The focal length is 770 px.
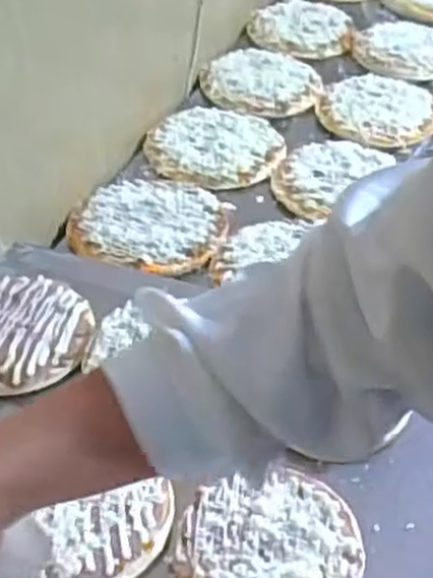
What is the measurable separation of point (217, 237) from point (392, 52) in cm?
67.5

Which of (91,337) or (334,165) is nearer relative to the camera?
(91,337)

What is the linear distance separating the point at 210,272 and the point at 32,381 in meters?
0.324

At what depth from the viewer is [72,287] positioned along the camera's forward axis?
85.5cm

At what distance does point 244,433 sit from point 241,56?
1131 mm

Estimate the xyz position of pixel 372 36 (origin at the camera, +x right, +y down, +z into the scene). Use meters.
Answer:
(0.309, -0.497, 1.542)

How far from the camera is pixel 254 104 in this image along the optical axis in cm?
133.0

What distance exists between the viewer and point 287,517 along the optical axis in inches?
24.45

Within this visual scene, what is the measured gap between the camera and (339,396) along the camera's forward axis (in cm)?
38.0

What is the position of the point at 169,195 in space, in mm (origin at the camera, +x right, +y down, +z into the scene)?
(-65, -131, 1113)

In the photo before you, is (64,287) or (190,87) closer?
(64,287)

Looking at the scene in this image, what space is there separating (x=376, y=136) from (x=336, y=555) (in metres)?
0.838

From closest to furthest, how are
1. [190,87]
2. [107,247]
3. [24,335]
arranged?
[24,335]
[107,247]
[190,87]

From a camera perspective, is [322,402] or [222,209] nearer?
[322,402]

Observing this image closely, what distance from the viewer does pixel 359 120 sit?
1.296 metres

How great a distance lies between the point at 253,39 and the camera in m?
1.552

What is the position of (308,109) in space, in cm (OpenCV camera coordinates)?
(16.1, -31.1, 135.8)

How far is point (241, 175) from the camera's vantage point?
3.837 ft

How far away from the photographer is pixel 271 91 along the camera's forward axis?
4.427ft

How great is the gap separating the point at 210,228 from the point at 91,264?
0.182 meters

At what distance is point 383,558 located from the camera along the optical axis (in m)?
0.620

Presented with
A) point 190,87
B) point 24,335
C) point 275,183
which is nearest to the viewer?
point 24,335

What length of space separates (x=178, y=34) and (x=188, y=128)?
0.255 m
